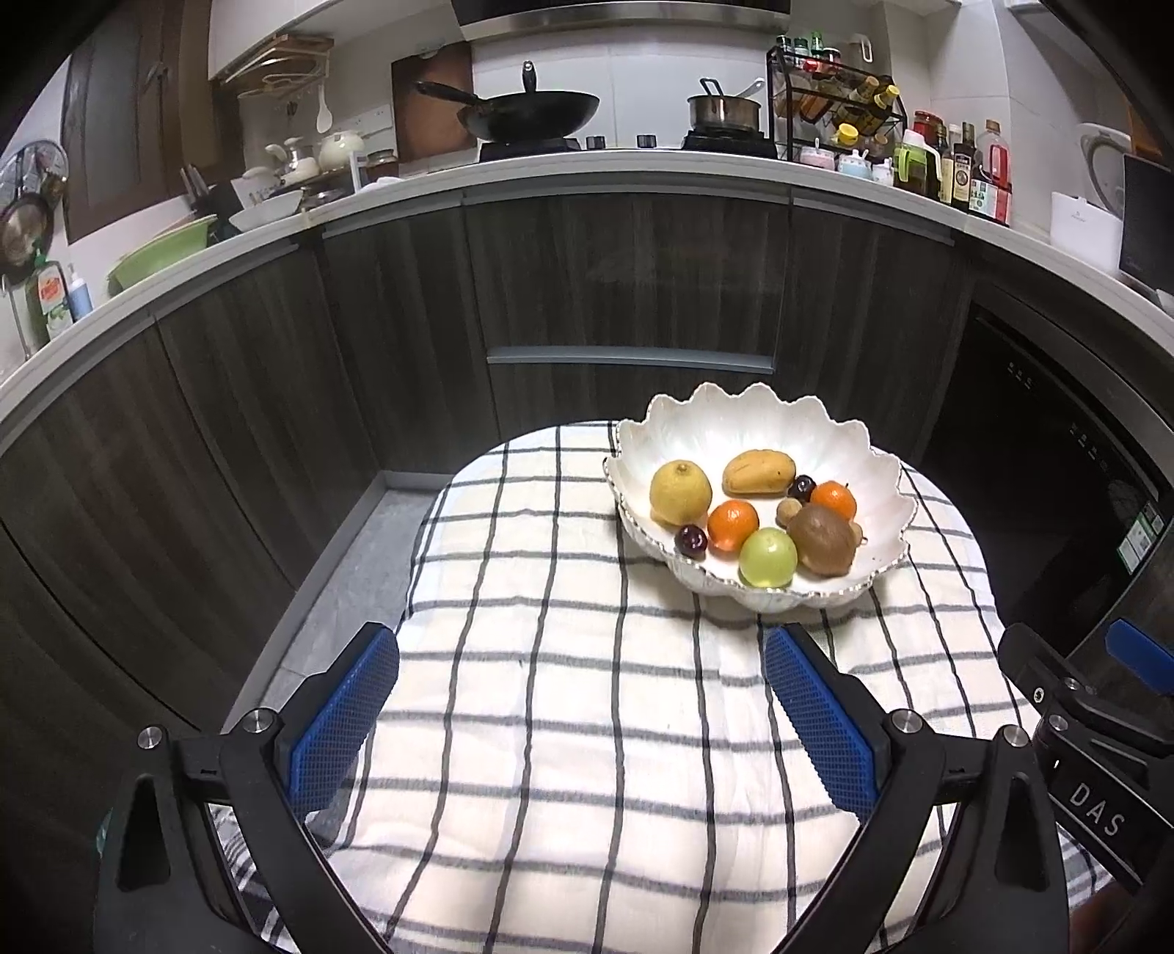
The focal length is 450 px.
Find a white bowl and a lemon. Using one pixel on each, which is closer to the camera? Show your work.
White bowl: at (715, 425), depth ≈ 47.6 cm
Lemon: at (679, 494), depth ≈ 36.6 cm
Depths: 36.6 < 47.6
Answer: lemon
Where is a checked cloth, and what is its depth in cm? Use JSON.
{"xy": [580, 766], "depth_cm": 25.5}
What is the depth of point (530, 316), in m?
0.841
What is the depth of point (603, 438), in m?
0.535
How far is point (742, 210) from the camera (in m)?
0.630
